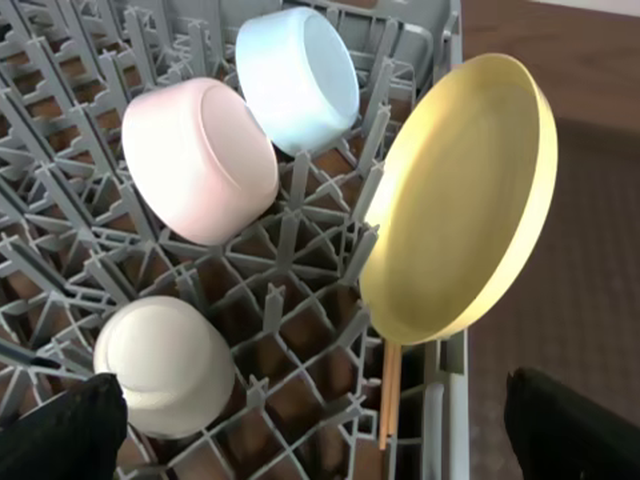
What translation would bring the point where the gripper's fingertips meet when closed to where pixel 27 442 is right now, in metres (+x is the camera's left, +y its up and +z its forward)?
(0.041, 0.004, -0.032)

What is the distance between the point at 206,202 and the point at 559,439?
8.97 inches

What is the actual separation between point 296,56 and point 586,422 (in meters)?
0.293

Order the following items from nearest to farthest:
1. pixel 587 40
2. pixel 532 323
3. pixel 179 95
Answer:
pixel 179 95, pixel 532 323, pixel 587 40

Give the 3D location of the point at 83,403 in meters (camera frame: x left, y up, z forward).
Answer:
(0.043, -0.030, 0.078)

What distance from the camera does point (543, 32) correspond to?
21.63 inches

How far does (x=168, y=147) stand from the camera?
25.5 centimetres

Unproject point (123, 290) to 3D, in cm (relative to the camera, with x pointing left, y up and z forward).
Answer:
(13.2, -3.3, 28.6)

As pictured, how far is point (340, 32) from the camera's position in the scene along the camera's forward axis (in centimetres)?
44.9

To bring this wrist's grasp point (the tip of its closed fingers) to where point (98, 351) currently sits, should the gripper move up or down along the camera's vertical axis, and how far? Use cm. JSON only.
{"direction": "down", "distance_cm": 2.1}

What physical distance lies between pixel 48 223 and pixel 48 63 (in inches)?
4.89

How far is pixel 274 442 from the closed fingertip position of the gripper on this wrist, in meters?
0.231

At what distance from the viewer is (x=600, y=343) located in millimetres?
365

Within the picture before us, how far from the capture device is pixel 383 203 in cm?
35.1

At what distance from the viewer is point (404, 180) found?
34.3 centimetres

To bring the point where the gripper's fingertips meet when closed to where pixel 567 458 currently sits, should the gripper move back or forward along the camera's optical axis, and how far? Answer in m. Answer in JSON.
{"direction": "back", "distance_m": 0.019}

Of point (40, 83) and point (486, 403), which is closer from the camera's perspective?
point (486, 403)

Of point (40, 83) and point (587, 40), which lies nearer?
point (40, 83)

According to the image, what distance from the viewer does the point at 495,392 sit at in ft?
1.097

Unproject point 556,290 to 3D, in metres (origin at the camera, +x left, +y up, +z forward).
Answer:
(-0.206, -0.044, 0.382)

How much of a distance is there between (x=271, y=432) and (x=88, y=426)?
24.2cm

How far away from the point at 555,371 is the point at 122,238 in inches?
14.22

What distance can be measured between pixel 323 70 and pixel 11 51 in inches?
12.75

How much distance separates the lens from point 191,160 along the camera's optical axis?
256mm

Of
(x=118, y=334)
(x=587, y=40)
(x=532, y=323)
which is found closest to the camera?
(x=118, y=334)

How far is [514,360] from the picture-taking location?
34.8cm
